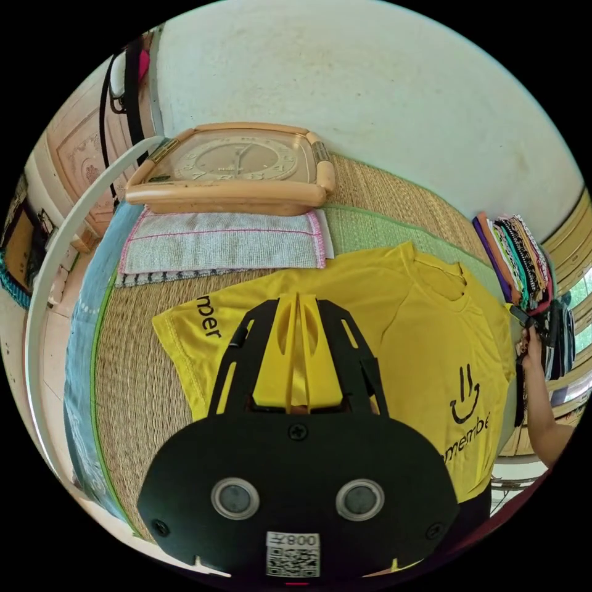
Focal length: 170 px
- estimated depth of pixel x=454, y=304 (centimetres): 34.7
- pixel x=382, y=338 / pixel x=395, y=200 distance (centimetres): 46.6
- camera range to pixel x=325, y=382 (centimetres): 6.8
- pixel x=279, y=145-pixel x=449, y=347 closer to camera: pixel x=449, y=347
